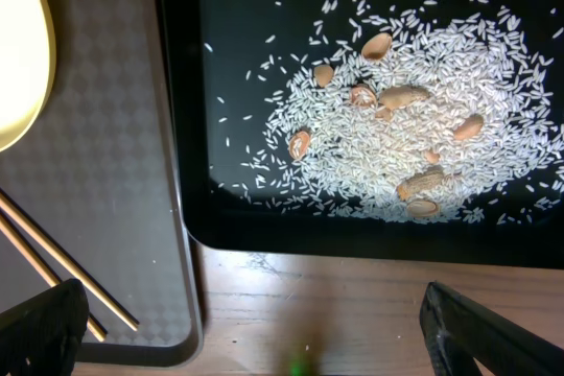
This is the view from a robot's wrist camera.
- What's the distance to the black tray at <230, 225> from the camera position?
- roughly 0.260 metres
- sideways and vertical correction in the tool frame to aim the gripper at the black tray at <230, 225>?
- 0.016 metres left, 0.064 metres down
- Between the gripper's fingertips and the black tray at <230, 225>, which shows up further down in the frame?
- the gripper's fingertips
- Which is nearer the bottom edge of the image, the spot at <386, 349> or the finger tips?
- the spot at <386, 349>
